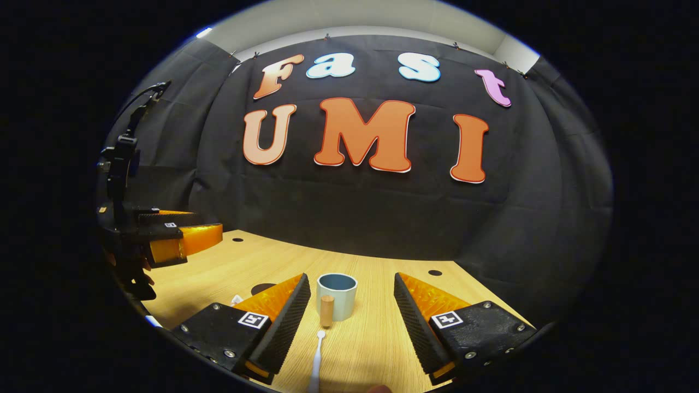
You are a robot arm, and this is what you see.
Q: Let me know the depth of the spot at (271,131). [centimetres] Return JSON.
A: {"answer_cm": 67.3}
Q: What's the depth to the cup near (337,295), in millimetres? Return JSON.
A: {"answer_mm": 255}
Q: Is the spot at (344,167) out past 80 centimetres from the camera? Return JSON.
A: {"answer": false}
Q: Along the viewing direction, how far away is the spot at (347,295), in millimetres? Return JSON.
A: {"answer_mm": 260}
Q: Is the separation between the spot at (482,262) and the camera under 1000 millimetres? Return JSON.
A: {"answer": true}
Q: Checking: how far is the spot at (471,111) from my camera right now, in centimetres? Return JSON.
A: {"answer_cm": 47.6}
